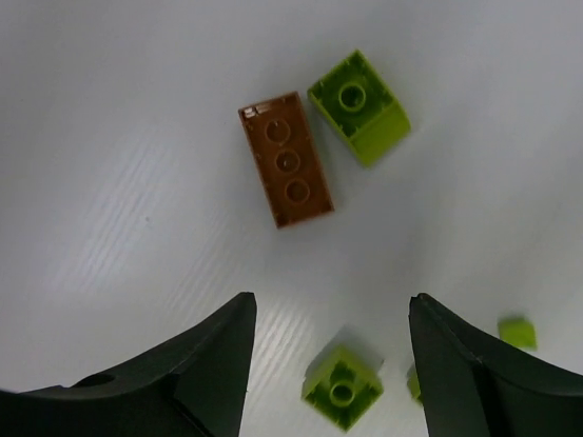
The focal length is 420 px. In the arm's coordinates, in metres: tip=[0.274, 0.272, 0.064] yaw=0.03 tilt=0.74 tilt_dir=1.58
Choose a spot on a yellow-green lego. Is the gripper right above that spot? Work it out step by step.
Yellow-green lego: pixel (355, 100)
Spot straight below the gripper: (328, 268)
Offset right in the image ≈ 0.014 m
Offset up in the image ≈ 0.087 m
Image right, in the arm's axes = (cos(yaw), sin(yaw)) = (cos(0.03), sin(0.03)) = (1.000, 0.030)
Image up, in the arm's axes = (-sin(yaw), cos(yaw)) = (-0.030, 1.000)
Move = offset right · image right + offset up · image up = 0.014 · (1.000, 0.030) + 0.087 · (-0.030, 1.000) = (0.011, 0.087) m
Goal = tip + move = (0.274, 0.272) + (0.011, 0.087) = (0.285, 0.359) m
Distance to move = √(0.011² + 0.087²) = 0.088 m
Lined up (within 0.02 m)? 0.088 ≥ 0.02, so no
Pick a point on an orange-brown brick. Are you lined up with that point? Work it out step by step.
Orange-brown brick: pixel (275, 123)
Spot straight below the gripper: (328, 268)
Offset right in the image ≈ -0.027 m
Offset up in the image ≈ 0.077 m
Image right, in the arm's axes = (cos(yaw), sin(yaw)) = (cos(0.03), sin(0.03)) = (1.000, 0.030)
Image up, in the arm's axes = (-sin(yaw), cos(yaw)) = (-0.030, 1.000)
Move = offset right · image right + offset up · image up = -0.027 · (1.000, 0.030) + 0.077 · (-0.030, 1.000) = (-0.029, 0.076) m
Goal = tip + move = (0.274, 0.272) + (-0.029, 0.076) = (0.245, 0.348) m
Distance to move = √((-0.029)² + 0.076²) = 0.081 m
Lined up (within 0.02 m)? 0.081 ≥ 0.02, so no
